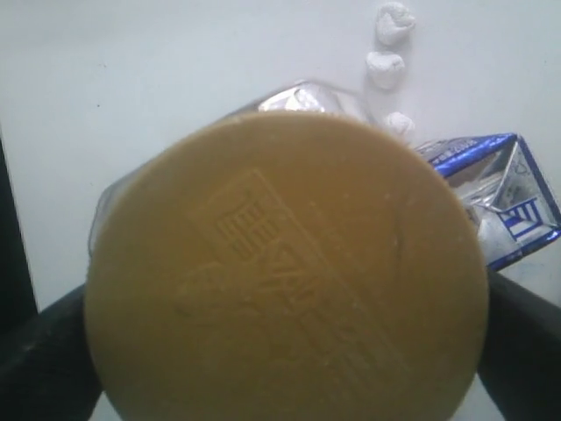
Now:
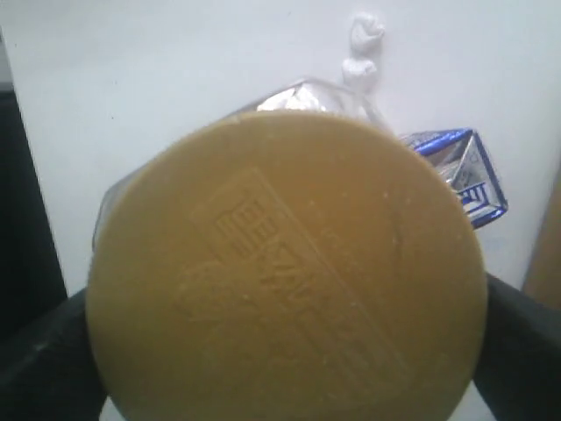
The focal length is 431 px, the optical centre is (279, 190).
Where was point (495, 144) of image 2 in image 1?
[535, 154]
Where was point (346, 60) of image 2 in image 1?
[370, 54]
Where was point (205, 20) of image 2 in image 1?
out of view
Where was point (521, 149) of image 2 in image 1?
out of view
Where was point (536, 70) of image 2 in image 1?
out of view
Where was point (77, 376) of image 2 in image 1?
on the gripper
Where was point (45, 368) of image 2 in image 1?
on the gripper
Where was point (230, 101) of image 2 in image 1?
[237, 95]
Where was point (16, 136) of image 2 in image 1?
out of view
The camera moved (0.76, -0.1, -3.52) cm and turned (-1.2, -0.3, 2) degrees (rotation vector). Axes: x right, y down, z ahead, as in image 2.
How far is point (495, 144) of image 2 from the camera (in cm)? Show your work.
In image 1: (535, 154)
Lens distortion: small
Without the rotation = (535, 154) rotated by (1.2, 0.3, -2) degrees = (537, 136)
Parallax in x = 537 - 495 = 42 px
Pixels from centre = 537 - 279 = 258 px
Depth = (focal length * move right - pixels from centre * move ahead) / parallax = (431 * 0.76 - 258 * (-3.52)) / 42 = (327.56 - (-908.16)) / 42 = 1235.72 / 42 = 29.4 cm
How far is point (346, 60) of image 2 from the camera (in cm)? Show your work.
In image 1: (370, 54)
Lens distortion: small
Without the rotation = (370, 54) rotated by (1.2, 0.3, -2) degrees = (368, 41)
Parallax in x = 368 - 346 = 22 px
Pixels from centre = 368 - 279 = 89 px
Depth = (focal length * move right - pixels from centre * move ahead) / parallax = (431 * 0.76 - 89 * (-3.52)) / 22 = (327.56 - (-313.28)) / 22 = 640.84 / 22 = 29.1 cm
